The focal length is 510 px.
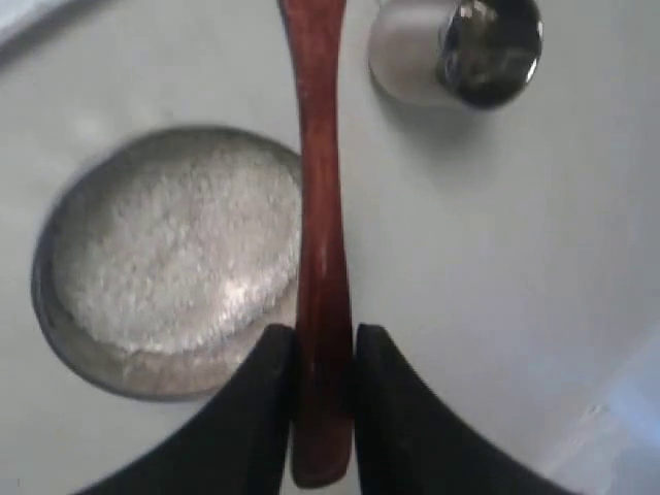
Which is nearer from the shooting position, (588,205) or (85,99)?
(85,99)

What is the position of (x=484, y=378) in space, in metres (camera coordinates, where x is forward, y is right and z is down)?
(0.464, 0.141, 0.139)

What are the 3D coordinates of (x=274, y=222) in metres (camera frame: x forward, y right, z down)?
(0.268, -0.028, -0.002)

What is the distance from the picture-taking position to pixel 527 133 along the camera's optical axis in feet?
1.296

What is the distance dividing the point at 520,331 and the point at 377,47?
0.998 ft

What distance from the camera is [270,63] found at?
0.280 m

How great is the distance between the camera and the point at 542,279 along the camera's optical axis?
18.17 inches

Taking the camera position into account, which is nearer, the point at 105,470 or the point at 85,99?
the point at 85,99

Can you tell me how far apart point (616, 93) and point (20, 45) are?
16.95 inches

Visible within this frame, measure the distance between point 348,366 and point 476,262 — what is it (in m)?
0.324

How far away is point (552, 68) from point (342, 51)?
18.3cm

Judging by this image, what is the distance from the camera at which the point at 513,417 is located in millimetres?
506

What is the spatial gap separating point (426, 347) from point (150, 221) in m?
0.259

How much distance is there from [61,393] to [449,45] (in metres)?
0.272

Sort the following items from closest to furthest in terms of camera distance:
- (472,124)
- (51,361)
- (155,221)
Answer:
(155,221) < (51,361) < (472,124)

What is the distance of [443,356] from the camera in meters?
0.428

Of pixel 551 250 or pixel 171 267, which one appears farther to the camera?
pixel 551 250

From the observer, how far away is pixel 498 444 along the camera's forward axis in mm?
508

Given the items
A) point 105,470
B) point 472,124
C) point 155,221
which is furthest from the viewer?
point 472,124

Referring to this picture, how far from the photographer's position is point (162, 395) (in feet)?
0.769

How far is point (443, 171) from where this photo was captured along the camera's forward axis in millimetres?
366

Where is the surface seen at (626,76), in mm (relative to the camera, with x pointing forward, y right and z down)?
(431, 250, -126)

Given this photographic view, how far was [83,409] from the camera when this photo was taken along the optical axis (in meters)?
0.289
